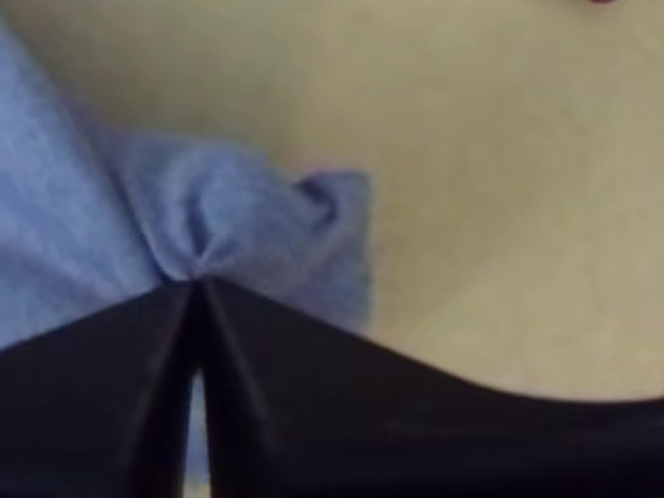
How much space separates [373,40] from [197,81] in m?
0.068

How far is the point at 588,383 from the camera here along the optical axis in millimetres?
309

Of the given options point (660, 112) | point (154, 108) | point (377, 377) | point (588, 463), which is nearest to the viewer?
point (588, 463)

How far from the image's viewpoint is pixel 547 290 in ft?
0.966

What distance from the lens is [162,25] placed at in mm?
243

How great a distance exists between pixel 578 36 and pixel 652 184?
0.076 metres

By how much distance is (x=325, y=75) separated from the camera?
0.259m

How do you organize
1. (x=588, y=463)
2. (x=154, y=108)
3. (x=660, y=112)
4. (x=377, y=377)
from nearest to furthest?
(x=588, y=463), (x=377, y=377), (x=154, y=108), (x=660, y=112)

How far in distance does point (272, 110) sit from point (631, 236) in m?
0.170

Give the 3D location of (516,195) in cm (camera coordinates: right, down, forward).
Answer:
(7.5, -2.0, 28.3)

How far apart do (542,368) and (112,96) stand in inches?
8.33

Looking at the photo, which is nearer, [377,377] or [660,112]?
[377,377]

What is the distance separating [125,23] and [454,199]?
143mm

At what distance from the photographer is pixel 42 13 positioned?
0.233m

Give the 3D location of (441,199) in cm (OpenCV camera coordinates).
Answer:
(4.3, -1.8, 27.7)

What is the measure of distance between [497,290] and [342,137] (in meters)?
0.091

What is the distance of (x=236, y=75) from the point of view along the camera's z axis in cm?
25.2

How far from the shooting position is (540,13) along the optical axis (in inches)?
10.73

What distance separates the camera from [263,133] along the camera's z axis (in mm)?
258

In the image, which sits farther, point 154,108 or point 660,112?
point 660,112

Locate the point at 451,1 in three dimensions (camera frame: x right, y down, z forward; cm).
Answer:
(4.9, -9.4, 26.4)

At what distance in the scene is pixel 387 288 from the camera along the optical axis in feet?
0.915
